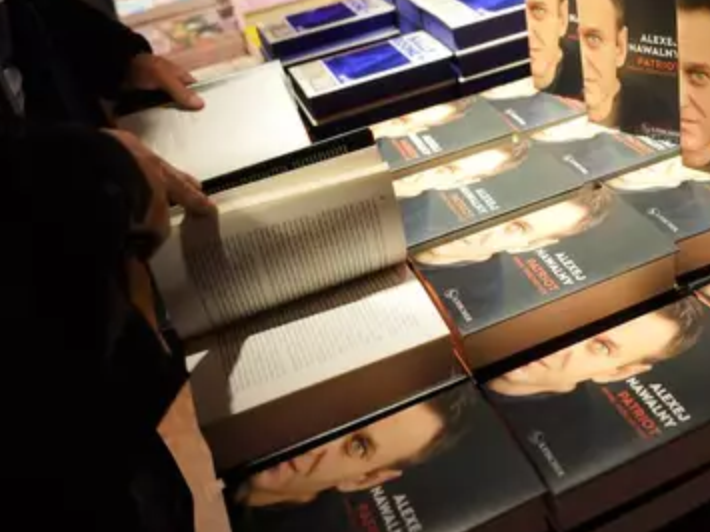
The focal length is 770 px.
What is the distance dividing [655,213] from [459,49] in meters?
0.61

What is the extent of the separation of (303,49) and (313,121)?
1.07 ft

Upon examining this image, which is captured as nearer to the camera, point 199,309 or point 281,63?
point 199,309

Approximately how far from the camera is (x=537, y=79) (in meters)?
1.53

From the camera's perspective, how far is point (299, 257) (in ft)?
3.43

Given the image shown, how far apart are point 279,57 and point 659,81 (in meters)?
0.88

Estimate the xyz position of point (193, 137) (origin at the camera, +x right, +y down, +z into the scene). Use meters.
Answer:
(-0.31, -0.25, 1.48)

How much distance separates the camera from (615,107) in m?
1.33

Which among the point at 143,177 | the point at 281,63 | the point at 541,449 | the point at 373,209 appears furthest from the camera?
the point at 281,63

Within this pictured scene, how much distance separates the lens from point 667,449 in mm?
824

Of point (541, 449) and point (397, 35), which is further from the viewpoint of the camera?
point (397, 35)

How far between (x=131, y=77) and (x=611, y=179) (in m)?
0.90

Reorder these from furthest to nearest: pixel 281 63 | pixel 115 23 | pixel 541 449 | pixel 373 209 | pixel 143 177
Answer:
pixel 281 63
pixel 115 23
pixel 373 209
pixel 541 449
pixel 143 177

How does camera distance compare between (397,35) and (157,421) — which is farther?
(397,35)

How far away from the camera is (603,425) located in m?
0.85

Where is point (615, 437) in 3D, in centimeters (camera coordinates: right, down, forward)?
(28, 18, 83)

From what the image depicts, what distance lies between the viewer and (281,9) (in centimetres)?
209

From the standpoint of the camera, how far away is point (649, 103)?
127cm

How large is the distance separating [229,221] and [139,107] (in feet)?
2.41

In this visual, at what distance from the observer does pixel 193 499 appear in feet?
3.60

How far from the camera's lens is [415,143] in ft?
4.61

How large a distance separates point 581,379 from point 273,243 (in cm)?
42

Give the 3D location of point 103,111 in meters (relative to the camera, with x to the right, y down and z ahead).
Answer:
(-0.47, -0.29, 1.46)
